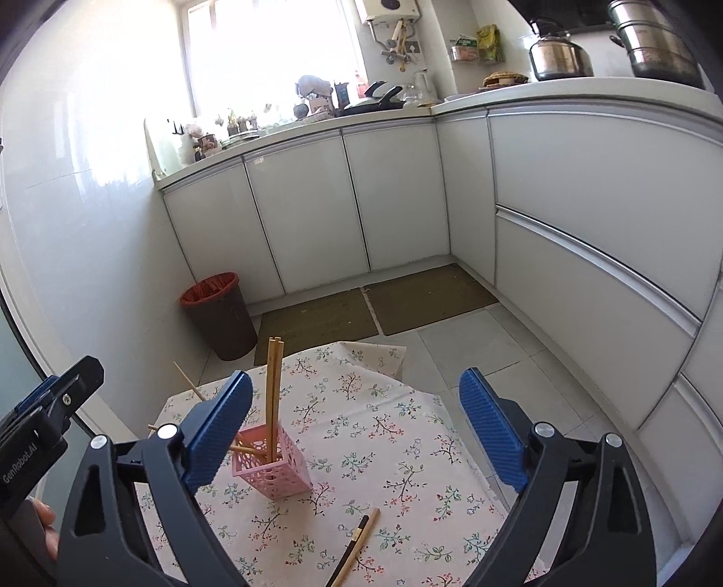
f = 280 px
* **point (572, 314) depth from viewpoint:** 57.0 cm
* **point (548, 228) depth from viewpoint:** 59.0 cm
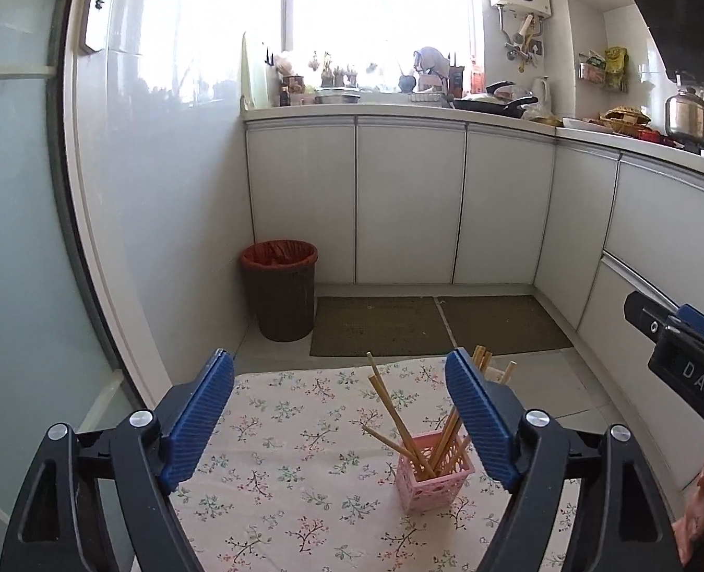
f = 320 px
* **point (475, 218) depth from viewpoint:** 117.7 cm
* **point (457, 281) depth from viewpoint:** 131.6 cm
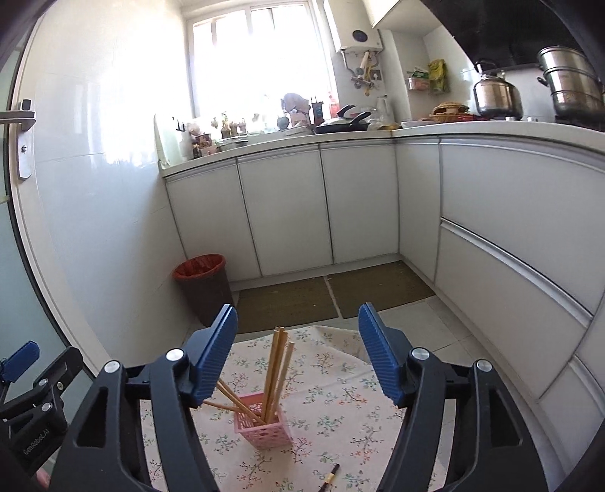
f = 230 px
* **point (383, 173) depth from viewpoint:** 111.8 cm
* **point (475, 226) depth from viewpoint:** 61.9 cm
